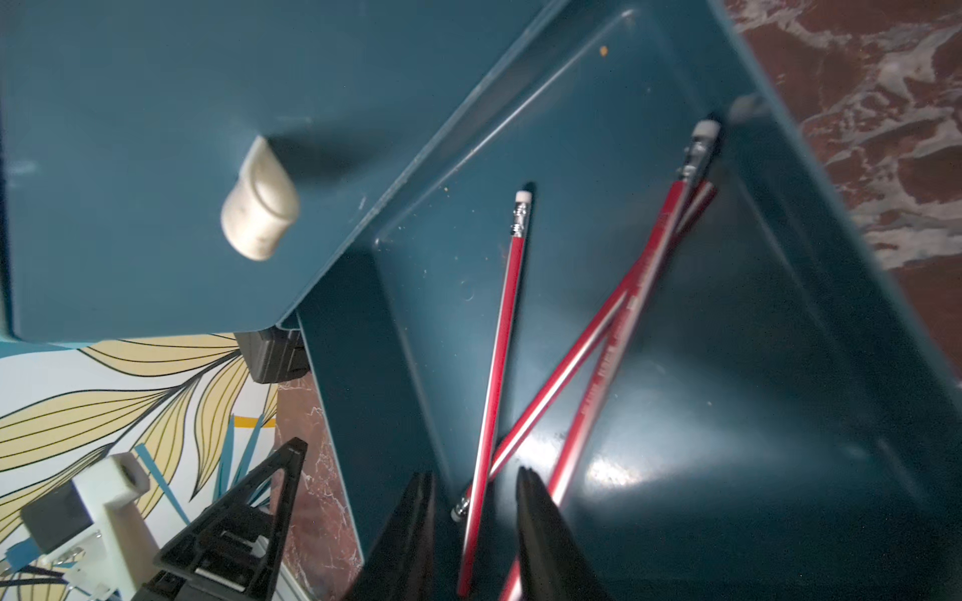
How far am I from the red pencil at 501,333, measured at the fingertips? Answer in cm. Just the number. 7.4
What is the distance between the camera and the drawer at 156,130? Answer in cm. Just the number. 6.6
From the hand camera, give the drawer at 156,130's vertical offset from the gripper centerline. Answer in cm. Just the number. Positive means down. -8.5
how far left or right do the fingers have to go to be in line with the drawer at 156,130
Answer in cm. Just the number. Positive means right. -6.2
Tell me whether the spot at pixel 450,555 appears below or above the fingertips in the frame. below
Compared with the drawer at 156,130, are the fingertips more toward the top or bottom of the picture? bottom
